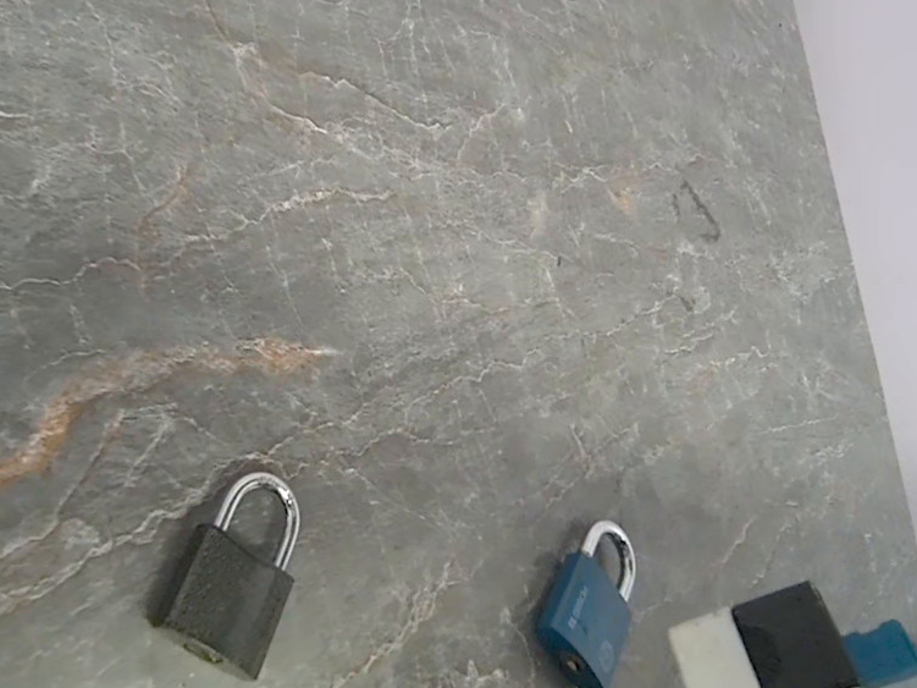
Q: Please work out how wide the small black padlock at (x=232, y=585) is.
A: 3.0 cm.
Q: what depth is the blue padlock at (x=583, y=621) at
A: 30.8 cm.
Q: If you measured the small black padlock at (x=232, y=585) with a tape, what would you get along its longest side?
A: 5.3 cm.
